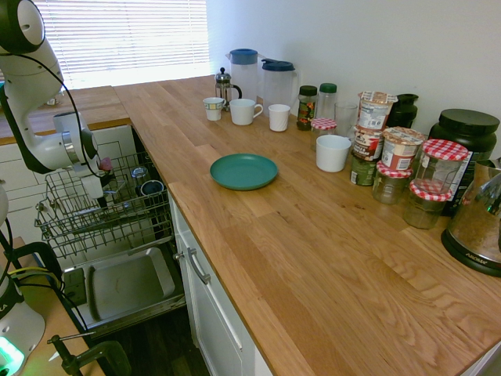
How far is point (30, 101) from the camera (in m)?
0.684
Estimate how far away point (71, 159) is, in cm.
84.0
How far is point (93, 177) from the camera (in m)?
0.931
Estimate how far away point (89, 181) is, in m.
0.927
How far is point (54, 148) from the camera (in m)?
0.811
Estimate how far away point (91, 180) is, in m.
0.928
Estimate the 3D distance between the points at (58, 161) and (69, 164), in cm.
3.2
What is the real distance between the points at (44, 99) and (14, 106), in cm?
6.6
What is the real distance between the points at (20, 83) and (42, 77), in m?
0.046
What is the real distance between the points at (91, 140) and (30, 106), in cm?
18.2
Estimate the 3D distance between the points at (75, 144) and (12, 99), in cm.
18.0
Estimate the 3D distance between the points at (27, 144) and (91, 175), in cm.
19.6
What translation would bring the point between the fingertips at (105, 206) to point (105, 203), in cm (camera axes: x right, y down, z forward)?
0.9, -1.2, -1.9
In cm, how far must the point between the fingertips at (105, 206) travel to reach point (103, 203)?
2.6
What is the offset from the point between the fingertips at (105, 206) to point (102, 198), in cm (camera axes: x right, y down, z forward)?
0.9, -2.9, -3.5
